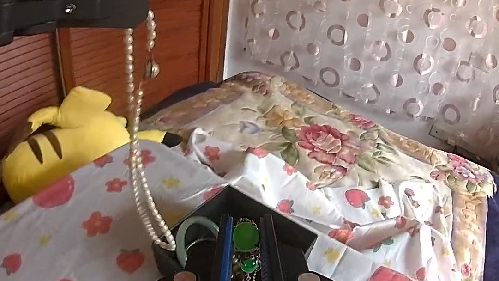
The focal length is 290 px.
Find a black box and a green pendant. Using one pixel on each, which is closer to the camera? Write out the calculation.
Black box: at (230, 201), depth: about 35.1 cm
Green pendant: at (246, 235), depth: about 11.4 cm
Compare the depths: 11.4 < 35.1
Closer: green pendant
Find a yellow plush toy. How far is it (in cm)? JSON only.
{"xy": [84, 132], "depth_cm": 66.9}
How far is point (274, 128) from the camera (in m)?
1.111
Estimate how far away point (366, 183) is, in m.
0.904
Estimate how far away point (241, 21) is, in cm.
212.9
